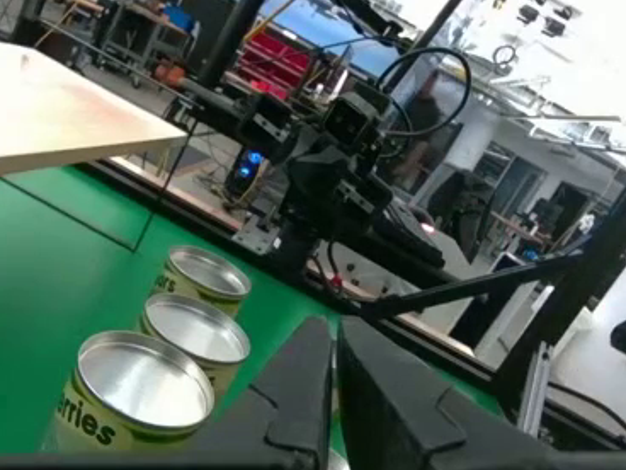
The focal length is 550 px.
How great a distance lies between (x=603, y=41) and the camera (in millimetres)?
4104

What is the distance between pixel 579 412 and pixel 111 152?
0.806 m

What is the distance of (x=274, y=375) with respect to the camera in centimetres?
7.7

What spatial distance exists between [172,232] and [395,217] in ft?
2.042

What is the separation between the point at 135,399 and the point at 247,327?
0.365 m

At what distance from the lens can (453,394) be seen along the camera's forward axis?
2.84 inches

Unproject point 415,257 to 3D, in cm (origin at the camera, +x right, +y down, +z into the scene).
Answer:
(21.0, 4.8, 115.1)

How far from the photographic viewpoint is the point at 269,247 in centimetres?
80.2

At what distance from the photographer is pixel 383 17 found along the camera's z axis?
1.306 meters

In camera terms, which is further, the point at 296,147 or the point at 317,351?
the point at 296,147

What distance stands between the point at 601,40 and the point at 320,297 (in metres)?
4.191

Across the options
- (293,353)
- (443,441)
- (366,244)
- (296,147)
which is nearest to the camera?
(443,441)

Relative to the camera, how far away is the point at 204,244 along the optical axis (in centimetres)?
76.1

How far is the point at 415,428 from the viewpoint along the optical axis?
0.208 feet

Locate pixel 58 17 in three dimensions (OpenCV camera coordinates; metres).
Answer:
(-2.044, -1.741, 4.320)

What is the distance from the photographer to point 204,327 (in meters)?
0.304

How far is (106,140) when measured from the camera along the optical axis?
0.400 metres

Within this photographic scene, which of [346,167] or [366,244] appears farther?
[366,244]

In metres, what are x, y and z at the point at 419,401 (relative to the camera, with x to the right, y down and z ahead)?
(0.013, 0.021, 0.070)

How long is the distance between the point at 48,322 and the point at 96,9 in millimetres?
4469

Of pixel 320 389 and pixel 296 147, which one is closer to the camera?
pixel 320 389

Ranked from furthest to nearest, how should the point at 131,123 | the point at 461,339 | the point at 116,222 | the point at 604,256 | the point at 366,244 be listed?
the point at 366,244
the point at 461,339
the point at 604,256
the point at 116,222
the point at 131,123

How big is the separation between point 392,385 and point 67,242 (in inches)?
21.67
